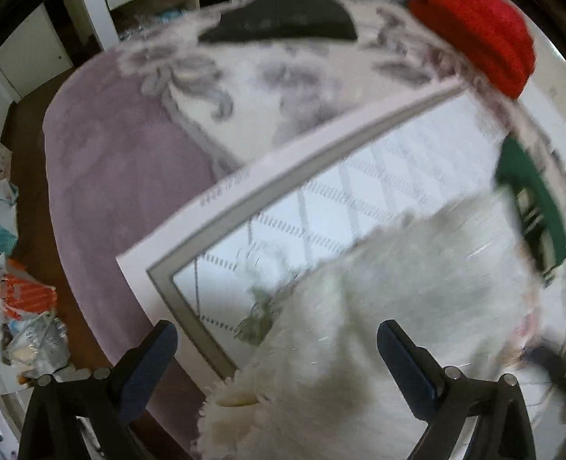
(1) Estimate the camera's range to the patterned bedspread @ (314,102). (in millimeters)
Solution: 301 millimeters
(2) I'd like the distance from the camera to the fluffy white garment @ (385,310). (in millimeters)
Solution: 218 millimeters
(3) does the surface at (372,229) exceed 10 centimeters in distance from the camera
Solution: yes
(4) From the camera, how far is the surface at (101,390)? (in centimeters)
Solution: 5.0 centimeters
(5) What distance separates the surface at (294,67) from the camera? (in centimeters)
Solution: 32.8 centimeters
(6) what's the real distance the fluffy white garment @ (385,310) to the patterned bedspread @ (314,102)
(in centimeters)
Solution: 28.3 centimeters
